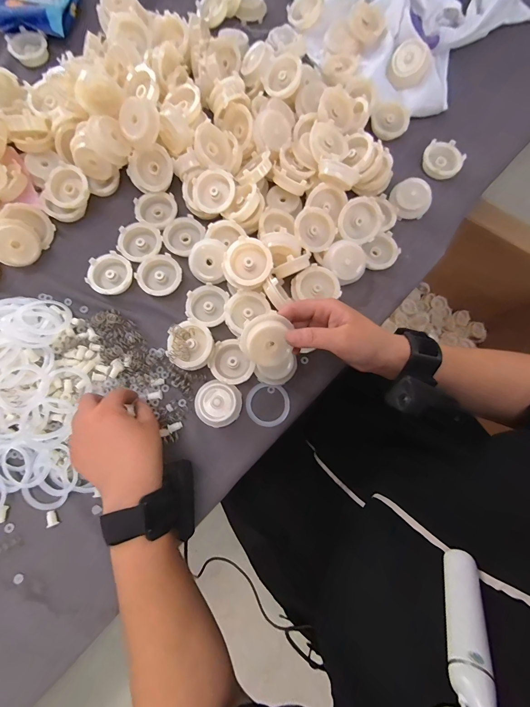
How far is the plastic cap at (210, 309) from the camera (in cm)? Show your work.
Endpoints: (186, 297), (229, 296)
Physical size ≈ 5.3 cm
Apparent size = sqrt((229 - 186)^2 + (297 - 296)^2) = 43 px
Focal length ≈ 300 px
Depth = focal length * physical size / apparent size = 300 * 5.3 / 43 = 37.0 cm
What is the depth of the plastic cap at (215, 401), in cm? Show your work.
Endpoints: (216, 379), (216, 428)
Physical size ≈ 5.7 cm
Apparent size = 428 - 379 = 49 px
Depth = focal length * physical size / apparent size = 300 * 5.7 / 49 = 34.9 cm
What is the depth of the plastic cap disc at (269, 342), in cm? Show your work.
Endpoints: (270, 311), (270, 367)
Physical size ≈ 5.3 cm
Apparent size = 367 - 311 = 56 px
Depth = focal length * physical size / apparent size = 300 * 5.3 / 56 = 28.4 cm
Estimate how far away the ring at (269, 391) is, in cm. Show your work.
Endpoints: (245, 405), (290, 405)
Physical size ≈ 5.5 cm
Apparent size = 290 - 245 = 45 px
Depth = focal length * physical size / apparent size = 300 * 5.5 / 45 = 36.7 cm
